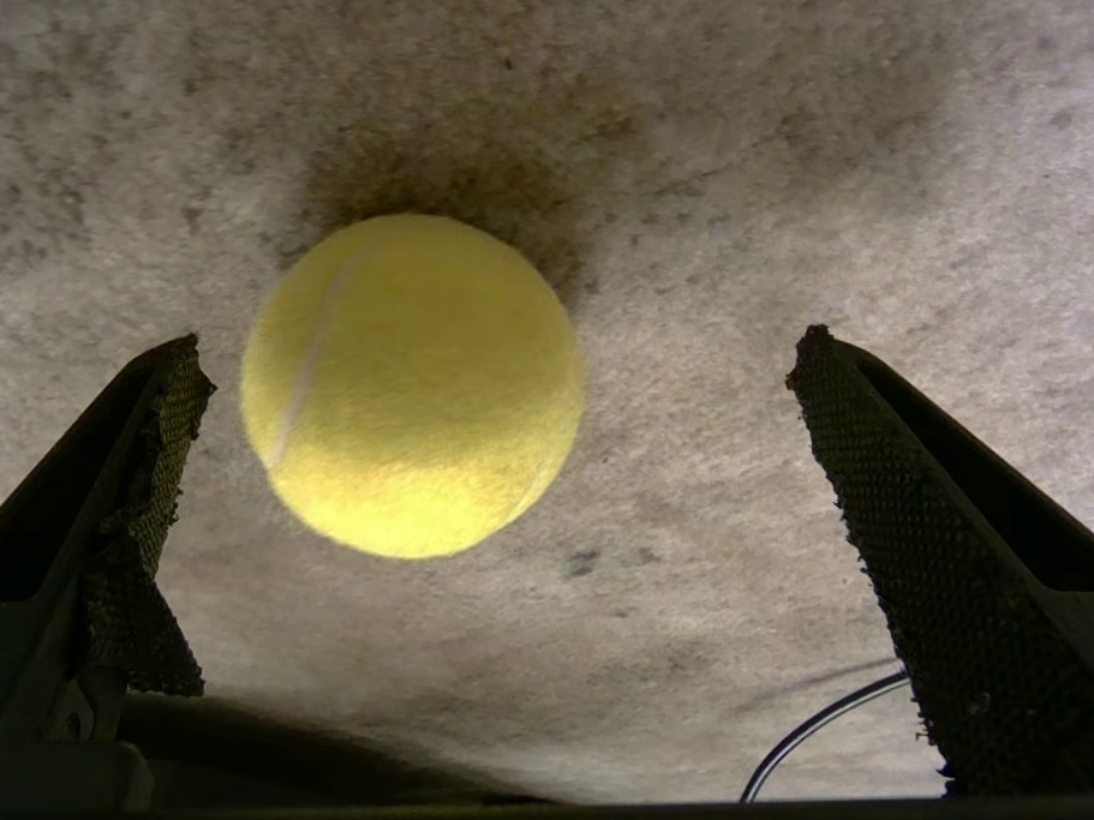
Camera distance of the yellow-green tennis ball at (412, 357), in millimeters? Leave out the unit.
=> 128
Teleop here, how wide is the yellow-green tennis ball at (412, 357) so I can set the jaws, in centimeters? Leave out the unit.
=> 6.1
